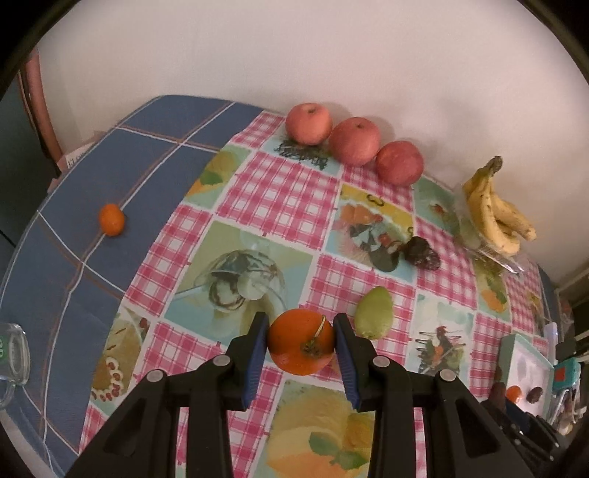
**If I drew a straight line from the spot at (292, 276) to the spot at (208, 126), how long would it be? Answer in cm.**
28.9

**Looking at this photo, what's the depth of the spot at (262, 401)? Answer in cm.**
16.5

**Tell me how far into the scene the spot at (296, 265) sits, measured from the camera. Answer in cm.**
22.8

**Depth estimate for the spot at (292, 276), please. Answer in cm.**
22.1

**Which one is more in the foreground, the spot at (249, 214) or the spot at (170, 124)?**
spot at (249, 214)

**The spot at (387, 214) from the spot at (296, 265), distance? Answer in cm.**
15.0

